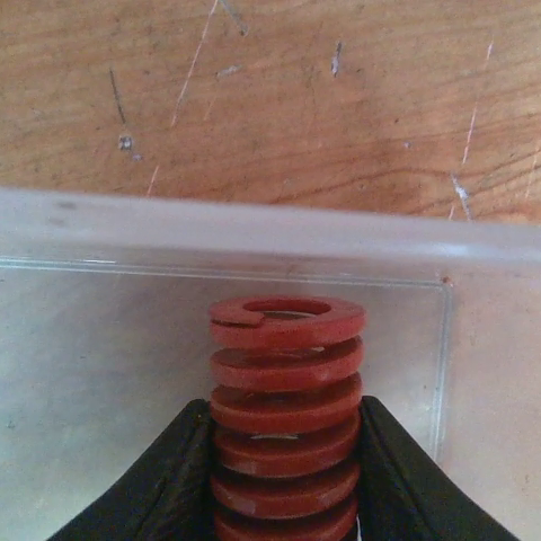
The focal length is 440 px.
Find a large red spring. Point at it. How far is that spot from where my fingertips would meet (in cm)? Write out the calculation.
Where the fingertips would meet: pixel (286, 419), depth ≈ 9.6 cm
Large red spring: pixel (287, 395), depth ≈ 7.6 cm
Ahead = object depth − fingertip depth = 7.6 − 9.6 = -2.0 cm
Right of the fingertips ≈ 0.0 cm
Down from the fingertips ≈ -1.1 cm
Straight-line distance = √(ahead² + right² + down²) = √((-2.0)² + 0.0² + (-1.1)²) = 2.3 cm
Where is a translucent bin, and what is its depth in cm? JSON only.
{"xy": [69, 346], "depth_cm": 9.7}
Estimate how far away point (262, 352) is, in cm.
7.8
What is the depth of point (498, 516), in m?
0.118
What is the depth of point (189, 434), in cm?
7.5
